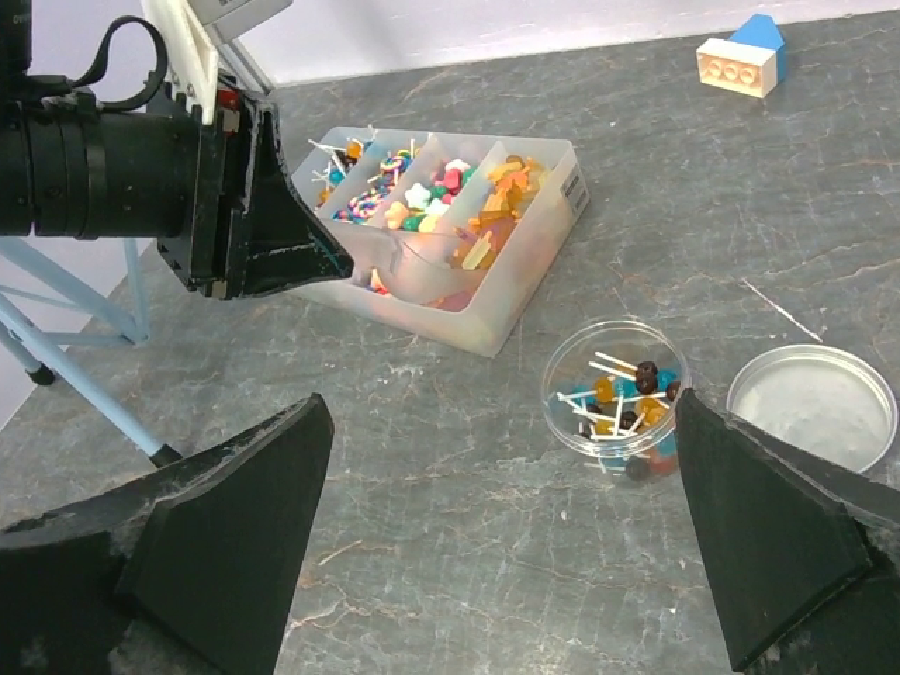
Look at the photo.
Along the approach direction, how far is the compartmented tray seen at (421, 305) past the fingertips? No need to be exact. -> It's 0.21 m.
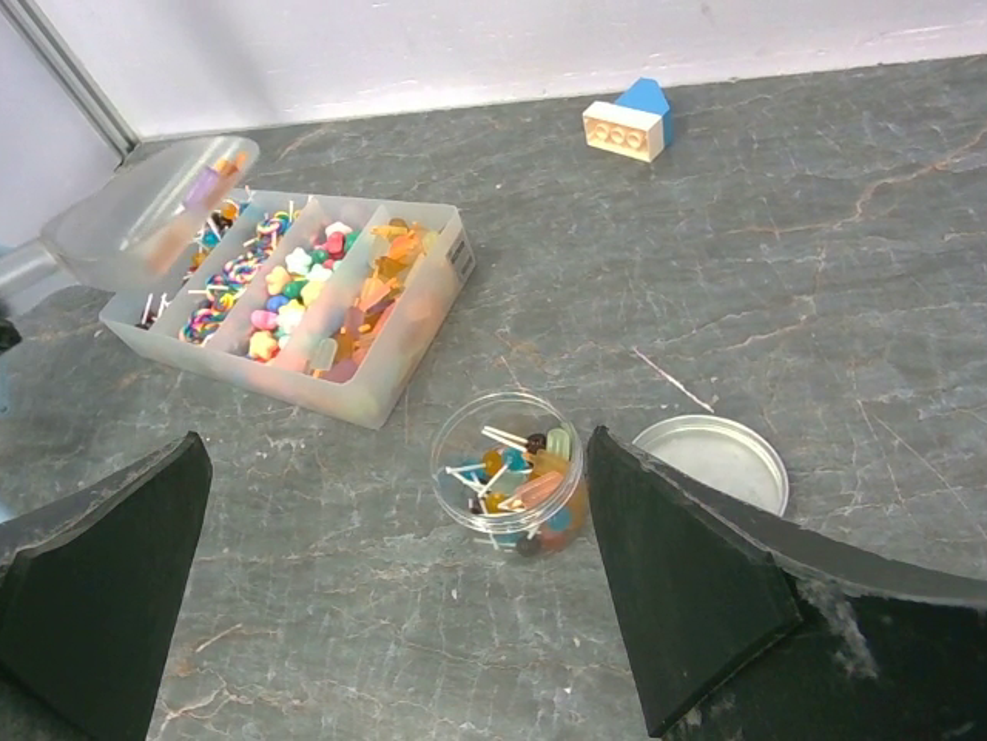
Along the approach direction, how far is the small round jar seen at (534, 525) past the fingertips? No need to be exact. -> It's 0.08 m.
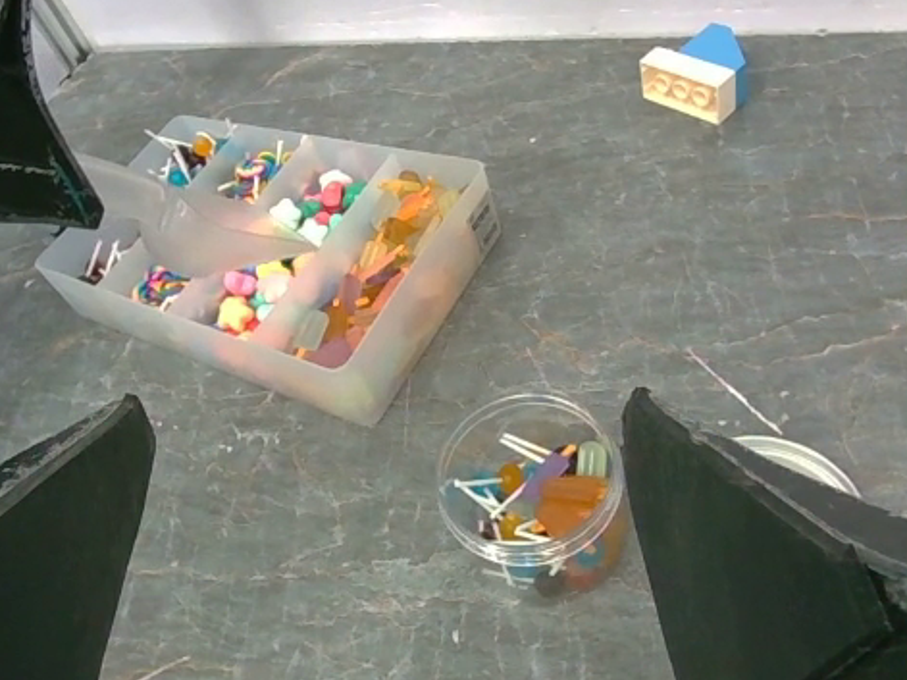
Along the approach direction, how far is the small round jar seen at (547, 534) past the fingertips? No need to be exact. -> It's 0.08 m.
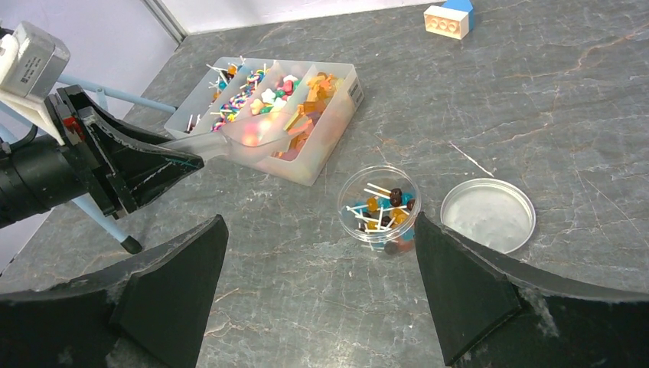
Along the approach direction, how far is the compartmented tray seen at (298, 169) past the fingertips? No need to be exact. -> It's 0.19 m.
